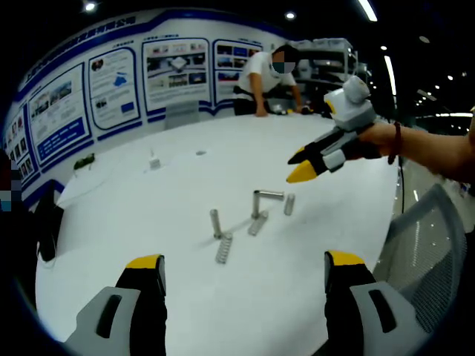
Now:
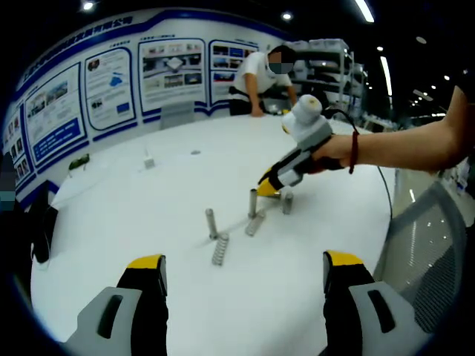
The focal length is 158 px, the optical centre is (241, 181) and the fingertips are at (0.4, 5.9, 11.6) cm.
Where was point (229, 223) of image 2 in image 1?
[233, 223]
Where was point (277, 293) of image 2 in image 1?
[279, 292]
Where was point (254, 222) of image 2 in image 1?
[257, 223]
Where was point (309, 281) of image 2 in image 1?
[310, 281]
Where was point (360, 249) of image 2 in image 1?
[361, 249]
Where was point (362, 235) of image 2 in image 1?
[364, 235]
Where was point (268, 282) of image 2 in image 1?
[270, 281]
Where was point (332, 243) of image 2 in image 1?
[334, 244]
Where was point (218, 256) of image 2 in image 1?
[222, 254]
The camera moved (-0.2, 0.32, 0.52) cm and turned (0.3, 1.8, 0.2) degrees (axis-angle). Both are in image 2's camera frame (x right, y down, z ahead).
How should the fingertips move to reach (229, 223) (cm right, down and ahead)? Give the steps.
Same point in image 1: (233, 223)
Lens distortion: small
With the camera's turn undone = (233, 223) rotated by (-0.3, -1.8, -0.2) degrees = (228, 224)
Shift in x = 228 - 229 = -1 px, too small to triangulate
Depth: about 27.1 cm
Right of the camera: about -2.1 cm
Down from the camera: about 7.4 cm
From the fingertips = (right, down, depth) - fingertips = (-2.1, 7.4, 27.1) - (0.4, 5.9, 11.6) = (-2.5, 1.5, 15.5) cm
Is that point where the fingertips would close? no
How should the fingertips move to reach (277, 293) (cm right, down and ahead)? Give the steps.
Same point in image 1: (279, 292)
Lens distortion: too large to triangulate
Depth: about 16.1 cm
Right of the camera: about 4.7 cm
Down from the camera: about 14.3 cm
From the fingertips = (right, down, depth) - fingertips = (4.7, 14.3, 16.1) - (0.4, 5.9, 11.6) = (4.3, 8.4, 4.5) cm
Is that point where the fingertips would close? no
